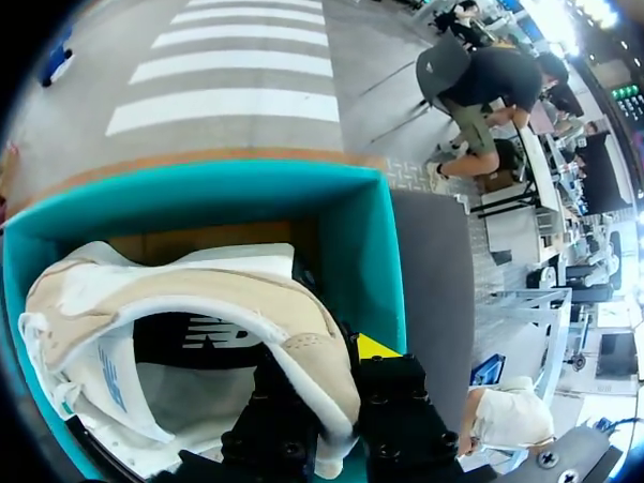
**Question:** Which one is less deep in the scene, the spot at pixel column 258, row 385 or the spot at pixel column 369, row 261?
**Answer:** spot at pixel column 258, row 385

**Question:** Identify whichever of the spot at pixel column 423, row 202 and the spot at pixel column 521, row 207 lies farther from the camera.
**Answer:** spot at pixel column 521, row 207

**Question:** Depth estimate for the spot at pixel column 361, row 140, please. (Unit: cm)
**Answer:** 128.7

